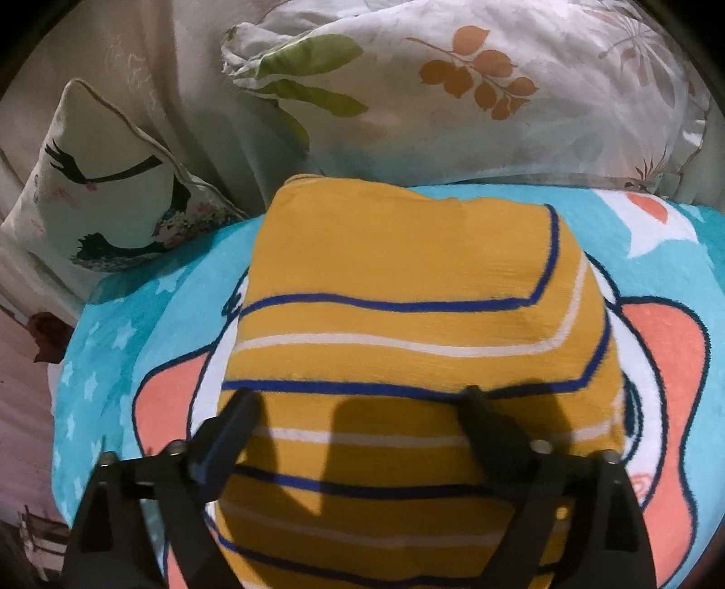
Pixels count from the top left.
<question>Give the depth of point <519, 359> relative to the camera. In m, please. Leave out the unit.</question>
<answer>0.094</answer>
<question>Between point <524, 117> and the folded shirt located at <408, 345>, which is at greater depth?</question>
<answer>point <524, 117></answer>
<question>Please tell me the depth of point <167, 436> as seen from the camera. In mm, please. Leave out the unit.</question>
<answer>179</answer>
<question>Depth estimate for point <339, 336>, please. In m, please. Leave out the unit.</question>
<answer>0.114</answer>
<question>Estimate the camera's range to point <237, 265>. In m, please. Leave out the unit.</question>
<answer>0.250</answer>
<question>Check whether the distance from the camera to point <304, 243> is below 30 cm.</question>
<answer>yes</answer>
